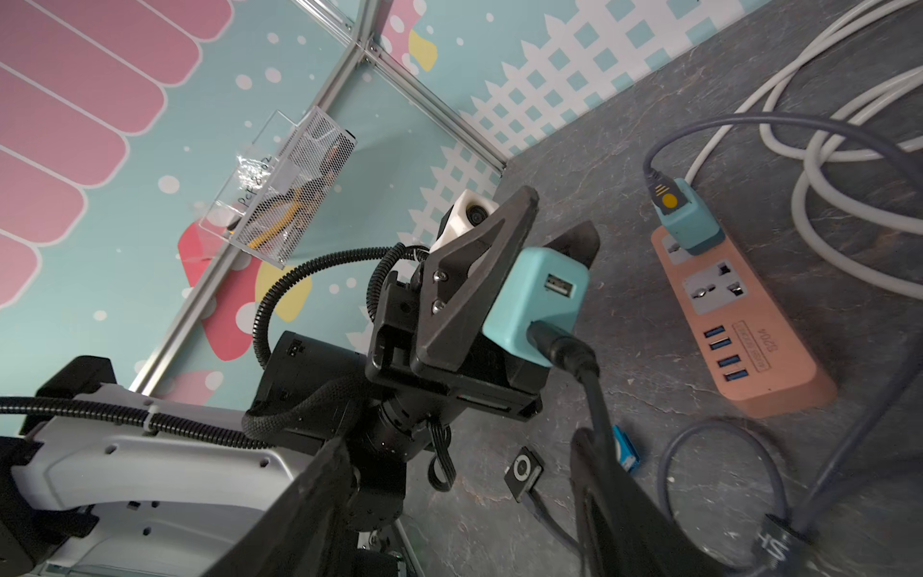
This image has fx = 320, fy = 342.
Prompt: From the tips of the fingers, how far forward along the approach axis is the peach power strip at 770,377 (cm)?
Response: 8.6cm

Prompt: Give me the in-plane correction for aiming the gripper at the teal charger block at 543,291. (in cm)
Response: right 3.2cm / up 3.0cm

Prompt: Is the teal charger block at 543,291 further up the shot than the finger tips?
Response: yes

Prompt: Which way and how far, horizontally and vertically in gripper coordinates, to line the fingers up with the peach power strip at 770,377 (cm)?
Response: right 18.7cm / down 4.7cm

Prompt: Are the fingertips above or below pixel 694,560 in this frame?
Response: above

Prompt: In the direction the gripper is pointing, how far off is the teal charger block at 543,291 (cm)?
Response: 4.4cm

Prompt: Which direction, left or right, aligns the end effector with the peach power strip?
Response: right

